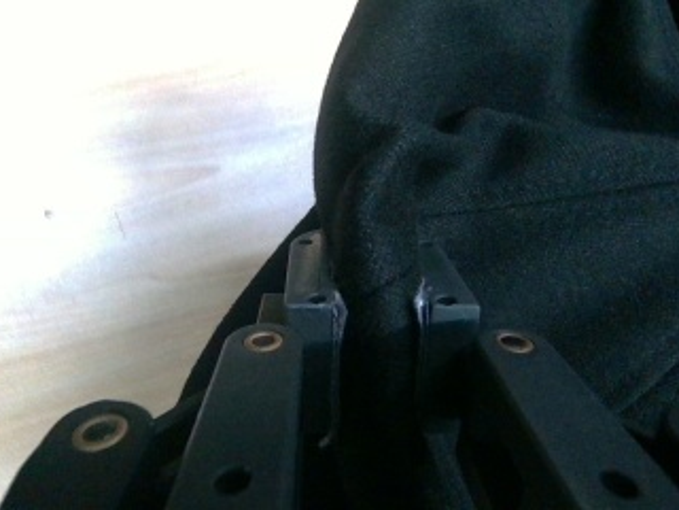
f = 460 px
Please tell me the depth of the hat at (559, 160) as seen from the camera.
From the viewpoint of this photo, the hat at (559, 160) is 16.7 cm away.
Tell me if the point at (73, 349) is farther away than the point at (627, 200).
Yep.
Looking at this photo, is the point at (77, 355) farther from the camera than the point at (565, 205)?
Yep.
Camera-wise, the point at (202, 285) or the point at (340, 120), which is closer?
Measured from the camera, the closer of the point at (202, 285) and the point at (340, 120) is the point at (340, 120).
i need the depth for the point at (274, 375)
The point at (274, 375) appears at a camera distance of 6.6 cm.
